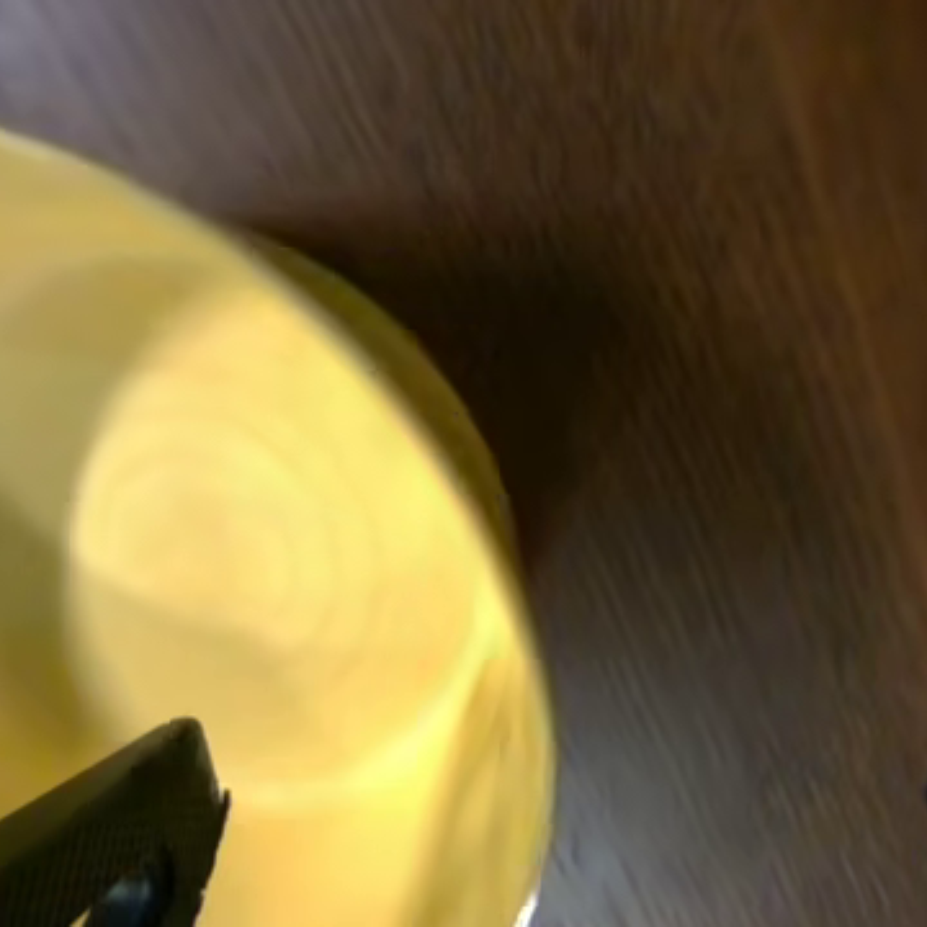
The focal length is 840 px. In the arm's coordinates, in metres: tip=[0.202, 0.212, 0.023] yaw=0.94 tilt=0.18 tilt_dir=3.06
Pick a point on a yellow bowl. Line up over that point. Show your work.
Yellow bowl: pixel (148, 518)
Where the gripper would land: (599, 616)
Error right in the picture ~ -0.070 m
Error up in the picture ~ 0.014 m
Picture right, in the arm's axes = (cos(yaw), sin(yaw)) = (cos(0.94), sin(0.94)) = (0.590, 0.808)
Picture up, in the arm's axes = (-sin(yaw), cos(yaw)) = (-0.808, 0.590)
Move = error right * picture right + error up * picture up = -0.070 * (0.590, 0.808) + 0.014 * (-0.808, 0.590) = (-0.053, -0.048) m
Goal = tip + move = (0.202, 0.212) + (-0.053, -0.048) = (0.149, 0.164) m
Distance to move = sqrt((-0.053)**2 + (-0.048)**2) = 0.072 m
Lined up already (within 0.02 m)? 0.072 >= 0.02, so no
